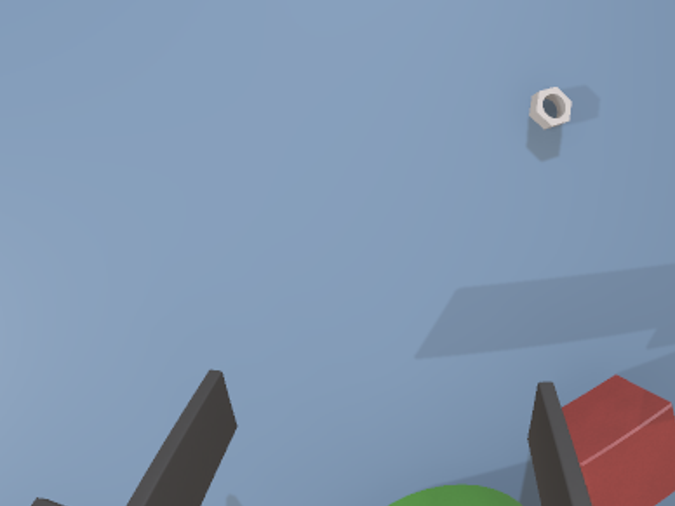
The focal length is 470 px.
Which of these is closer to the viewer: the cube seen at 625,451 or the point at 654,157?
the cube seen at 625,451

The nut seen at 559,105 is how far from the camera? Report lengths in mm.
110 mm

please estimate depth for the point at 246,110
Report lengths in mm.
113 mm

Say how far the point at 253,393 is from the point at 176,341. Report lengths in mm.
23 mm

